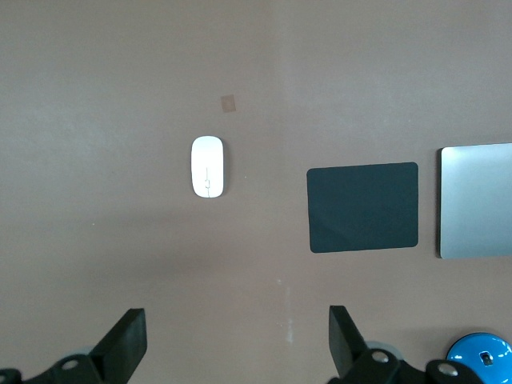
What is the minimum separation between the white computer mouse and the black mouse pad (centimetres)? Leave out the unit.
16

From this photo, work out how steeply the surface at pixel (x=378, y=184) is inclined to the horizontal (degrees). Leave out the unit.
0

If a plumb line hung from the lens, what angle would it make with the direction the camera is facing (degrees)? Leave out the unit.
8

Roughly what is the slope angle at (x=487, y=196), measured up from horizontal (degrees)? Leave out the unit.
0

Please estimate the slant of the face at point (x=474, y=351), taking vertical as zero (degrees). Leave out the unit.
79

